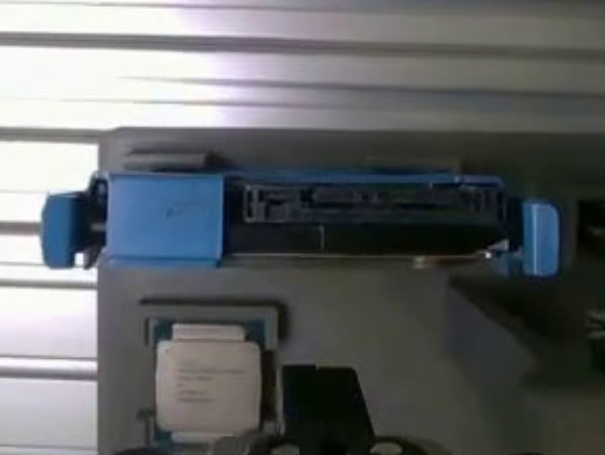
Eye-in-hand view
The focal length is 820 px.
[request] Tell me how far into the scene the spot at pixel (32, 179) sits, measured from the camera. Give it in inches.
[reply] 13.3 inches
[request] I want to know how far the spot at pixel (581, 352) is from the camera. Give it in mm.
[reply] 329 millimetres
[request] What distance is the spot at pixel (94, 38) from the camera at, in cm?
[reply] 33.3 centimetres
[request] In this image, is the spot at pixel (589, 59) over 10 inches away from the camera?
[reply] yes
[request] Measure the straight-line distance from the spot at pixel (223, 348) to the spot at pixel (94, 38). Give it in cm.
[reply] 13.8 centimetres
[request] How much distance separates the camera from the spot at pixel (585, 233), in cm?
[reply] 30.8 centimetres
